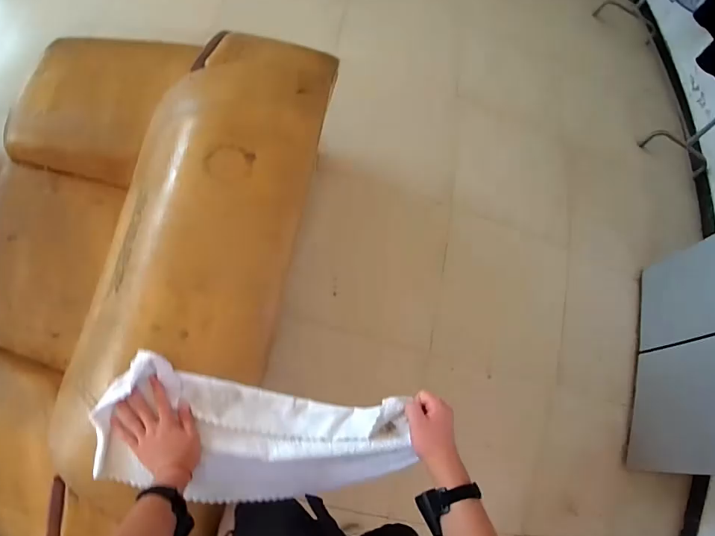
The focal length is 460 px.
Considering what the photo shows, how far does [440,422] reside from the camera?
1.955 ft

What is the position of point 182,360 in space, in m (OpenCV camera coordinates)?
(-0.276, 0.149, 0.683)

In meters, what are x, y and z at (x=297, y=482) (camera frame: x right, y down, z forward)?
(-0.082, 0.336, 0.662)

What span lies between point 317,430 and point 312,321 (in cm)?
97.2

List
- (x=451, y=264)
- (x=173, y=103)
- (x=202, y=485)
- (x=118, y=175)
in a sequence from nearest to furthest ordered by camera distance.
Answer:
(x=202, y=485)
(x=173, y=103)
(x=118, y=175)
(x=451, y=264)

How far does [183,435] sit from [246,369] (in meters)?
0.154

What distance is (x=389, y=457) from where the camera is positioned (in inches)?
25.74

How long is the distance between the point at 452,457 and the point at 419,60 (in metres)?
1.952

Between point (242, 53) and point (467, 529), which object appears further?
point (242, 53)

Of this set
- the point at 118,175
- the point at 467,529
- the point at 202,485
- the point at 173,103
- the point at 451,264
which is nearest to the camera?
the point at 467,529

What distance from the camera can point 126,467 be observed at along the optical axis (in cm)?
62.4

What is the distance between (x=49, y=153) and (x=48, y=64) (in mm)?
325

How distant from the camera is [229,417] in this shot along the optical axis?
679mm

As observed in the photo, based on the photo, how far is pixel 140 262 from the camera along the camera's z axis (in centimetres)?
73.6

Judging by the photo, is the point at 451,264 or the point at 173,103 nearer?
the point at 173,103

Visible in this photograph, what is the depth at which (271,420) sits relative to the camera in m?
0.689

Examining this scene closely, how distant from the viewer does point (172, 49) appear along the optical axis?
3.952ft

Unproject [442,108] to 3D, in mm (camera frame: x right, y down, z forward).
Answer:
(428, -744, 2051)

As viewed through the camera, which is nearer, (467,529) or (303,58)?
(467,529)

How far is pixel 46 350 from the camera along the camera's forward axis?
1.022m

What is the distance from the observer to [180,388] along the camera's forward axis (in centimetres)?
66.7

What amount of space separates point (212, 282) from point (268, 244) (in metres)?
0.116

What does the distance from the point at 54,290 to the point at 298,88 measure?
2.765 feet
